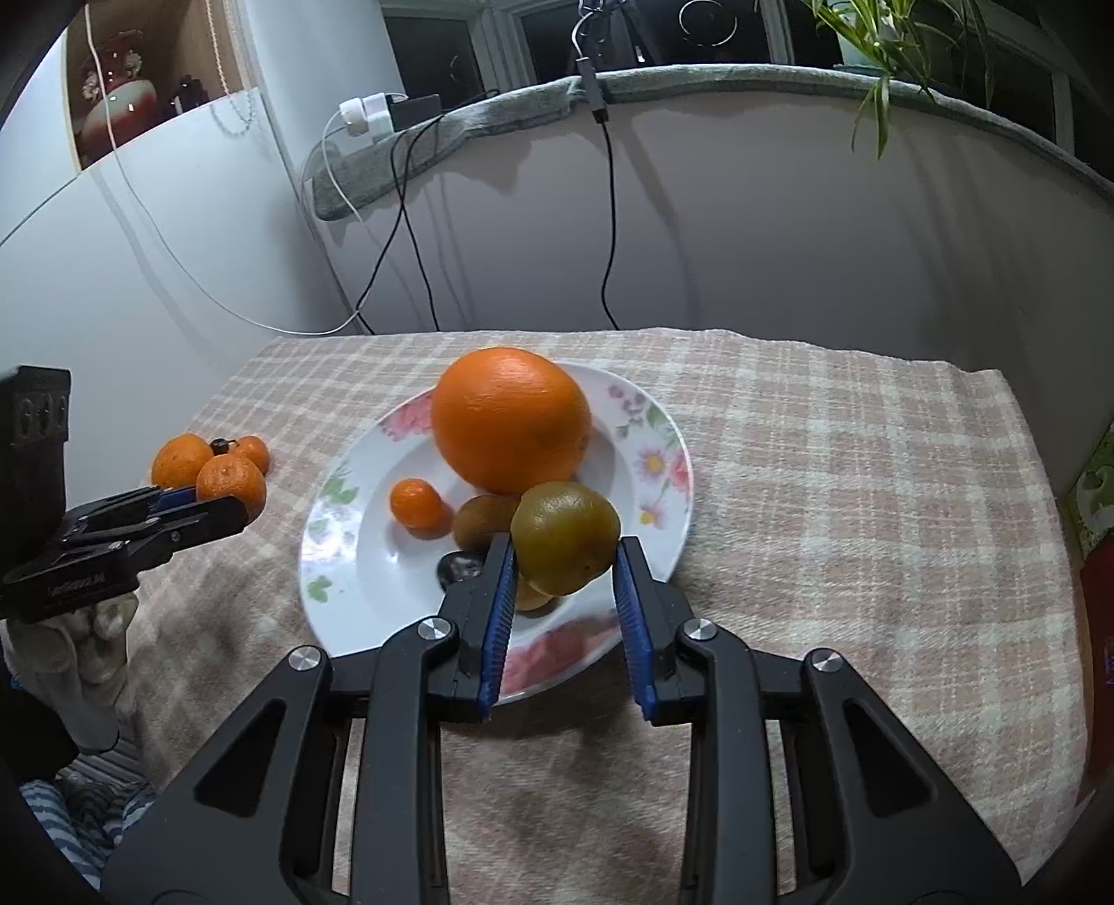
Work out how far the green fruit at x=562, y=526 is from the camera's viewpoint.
About 4.3 inches.

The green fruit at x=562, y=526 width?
About 1.2 inches.

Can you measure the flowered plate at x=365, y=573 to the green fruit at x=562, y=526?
About 4.7 inches.

